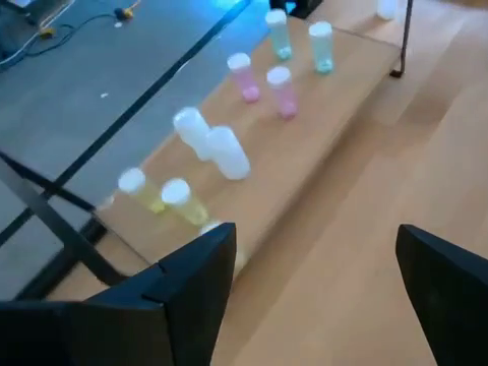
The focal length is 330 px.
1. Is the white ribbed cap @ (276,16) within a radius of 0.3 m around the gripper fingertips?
nope
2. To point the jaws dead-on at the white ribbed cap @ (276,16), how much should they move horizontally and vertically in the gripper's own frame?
left 2.5 cm; up 11.6 cm
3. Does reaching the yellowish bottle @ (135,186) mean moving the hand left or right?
left
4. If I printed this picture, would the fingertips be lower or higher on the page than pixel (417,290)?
higher
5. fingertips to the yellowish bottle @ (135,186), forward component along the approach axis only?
21.1 cm
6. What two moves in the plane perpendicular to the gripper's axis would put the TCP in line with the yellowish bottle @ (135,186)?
left 16.2 cm; down 5.7 cm
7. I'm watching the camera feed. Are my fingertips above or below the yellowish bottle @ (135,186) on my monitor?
below
